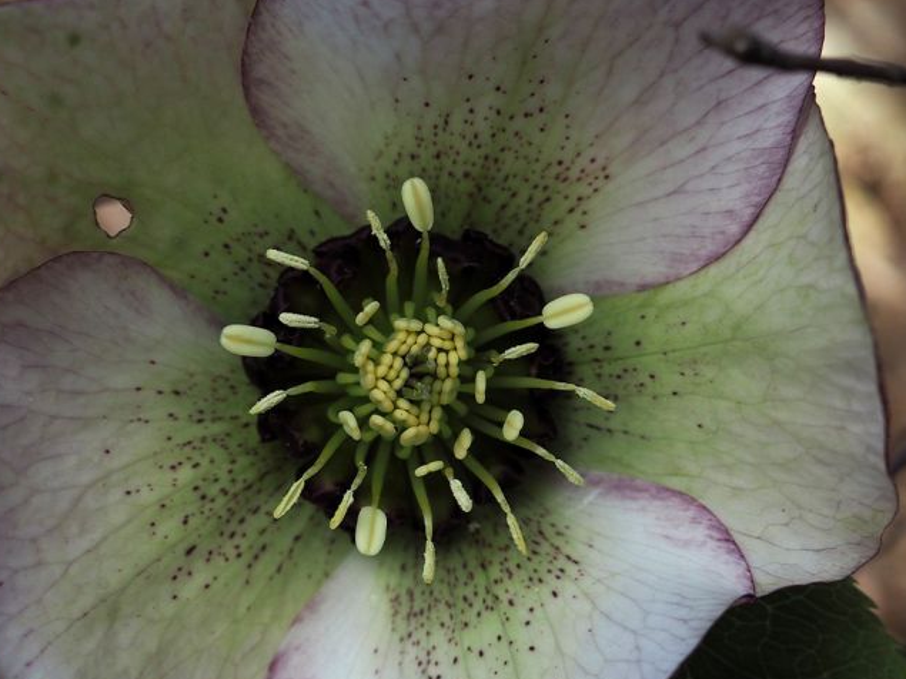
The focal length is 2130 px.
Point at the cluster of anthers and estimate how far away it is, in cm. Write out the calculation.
Pixel: (413, 380)
Edges: (404, 183), (430, 582)
Apparent size = √((430 - 404)² + (582 - 183)²) = 400 px
Real size ≈ 2.8 cm
Distance from the camera = focal length × real size / apparent size = 2130 × 2.8 / 400 = 14.9 cm
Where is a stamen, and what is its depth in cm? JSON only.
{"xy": [420, 223], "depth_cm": 14.2}
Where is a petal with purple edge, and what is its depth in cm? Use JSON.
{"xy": [127, 528], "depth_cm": 13.9}
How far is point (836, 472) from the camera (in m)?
0.128
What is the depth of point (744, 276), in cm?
13.3
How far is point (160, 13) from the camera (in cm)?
13.2
